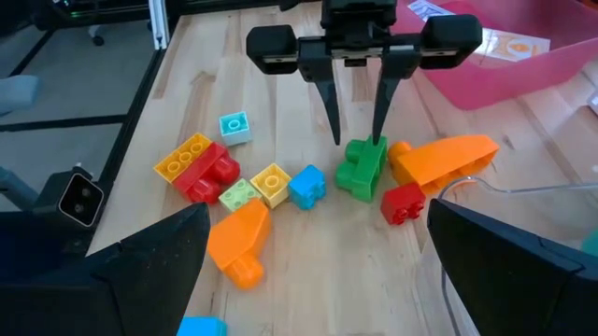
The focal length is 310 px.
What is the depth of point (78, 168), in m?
0.304
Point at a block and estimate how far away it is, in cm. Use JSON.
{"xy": [360, 168], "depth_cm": 29.4}
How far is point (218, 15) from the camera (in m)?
0.567
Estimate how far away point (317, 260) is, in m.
0.274
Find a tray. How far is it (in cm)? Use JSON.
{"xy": [523, 69], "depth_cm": 33.3}
